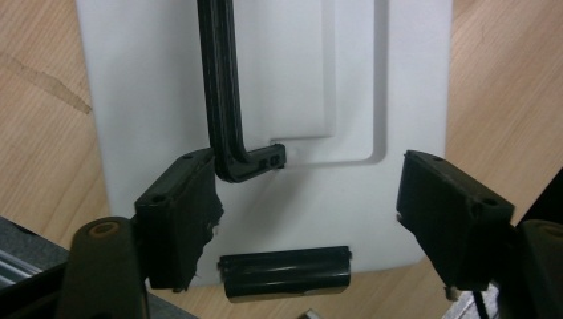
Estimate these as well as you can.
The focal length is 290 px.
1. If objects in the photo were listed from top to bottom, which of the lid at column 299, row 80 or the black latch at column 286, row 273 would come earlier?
the lid
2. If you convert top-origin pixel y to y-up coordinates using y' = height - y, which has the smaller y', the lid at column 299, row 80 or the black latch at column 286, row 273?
the black latch
